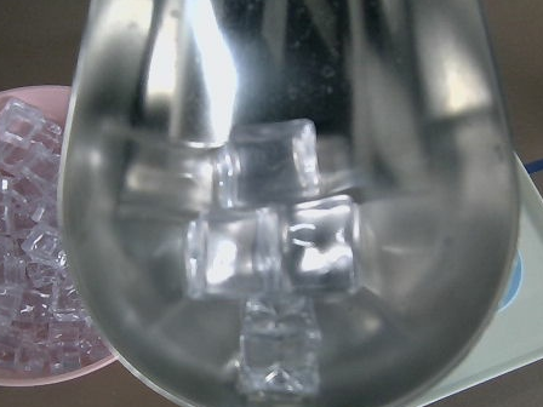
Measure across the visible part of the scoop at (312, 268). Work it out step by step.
Actual span ≈ 10.0 cm
Edge pixels: (72, 268), (508, 268)
Apparent span = 508 - 72 = 436 px
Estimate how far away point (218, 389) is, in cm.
12.0
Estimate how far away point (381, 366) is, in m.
0.128
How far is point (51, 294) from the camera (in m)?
0.371
